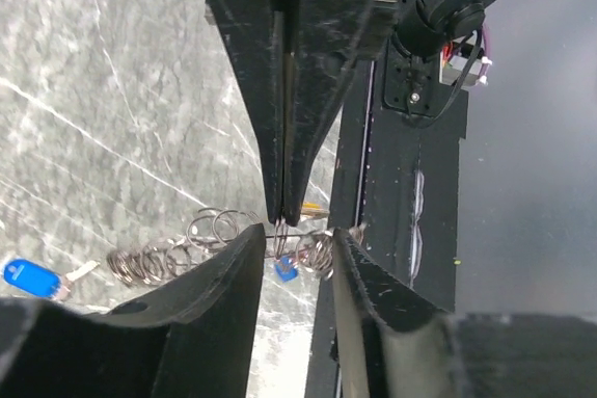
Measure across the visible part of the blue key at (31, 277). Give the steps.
True span ≈ 5.1 cm
Edges: (5, 266), (59, 290)
Span in the image = sqrt((59 - 5)^2 + (290 - 266)^2) = 59 px
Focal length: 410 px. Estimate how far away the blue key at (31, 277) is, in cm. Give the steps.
Depth = focal length * true span / span in the image = 410 * 5.1 / 59 = 35.4 cm
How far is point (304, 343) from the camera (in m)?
0.405
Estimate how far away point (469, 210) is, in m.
0.478
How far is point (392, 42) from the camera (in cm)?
49.4
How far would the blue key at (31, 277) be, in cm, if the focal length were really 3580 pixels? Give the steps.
Depth = focal length * true span / span in the image = 3580 * 5.1 / 59 = 309.5 cm
